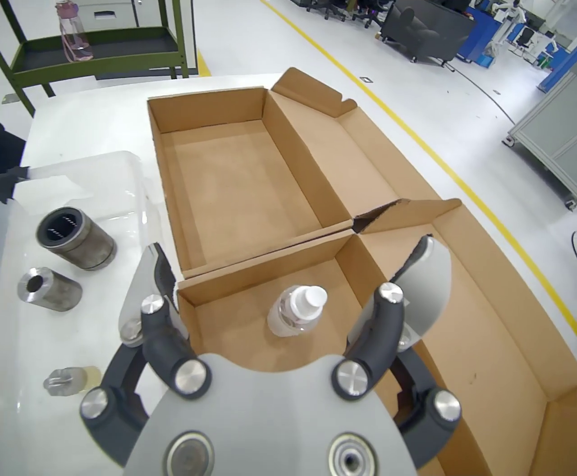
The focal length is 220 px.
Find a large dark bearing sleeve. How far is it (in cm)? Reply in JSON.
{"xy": [77, 239], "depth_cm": 21.4}
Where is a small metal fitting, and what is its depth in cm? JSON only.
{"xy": [68, 380], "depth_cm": 17.3}
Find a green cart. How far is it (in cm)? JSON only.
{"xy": [95, 45], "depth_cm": 87.1}
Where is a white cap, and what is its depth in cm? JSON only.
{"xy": [297, 311], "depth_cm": 16.1}
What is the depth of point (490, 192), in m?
1.378
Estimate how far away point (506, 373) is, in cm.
24.3
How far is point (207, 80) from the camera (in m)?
0.500
